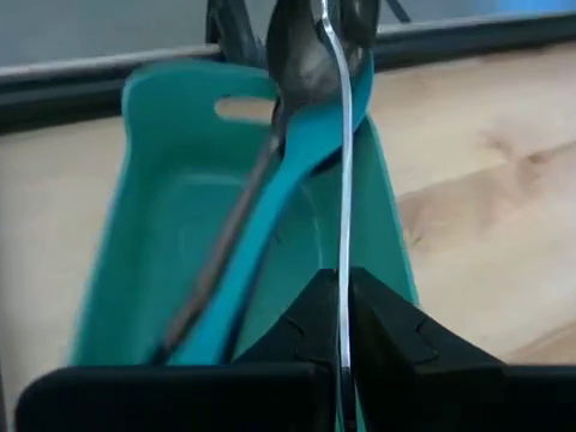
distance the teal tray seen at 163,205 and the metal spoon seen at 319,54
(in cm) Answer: 10.1 cm
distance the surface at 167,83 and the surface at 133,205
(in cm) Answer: 5.4 cm
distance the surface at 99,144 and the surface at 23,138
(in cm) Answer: 3.4 cm
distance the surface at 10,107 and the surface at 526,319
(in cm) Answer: 28.4 cm
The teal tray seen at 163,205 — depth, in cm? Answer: 19.0 cm
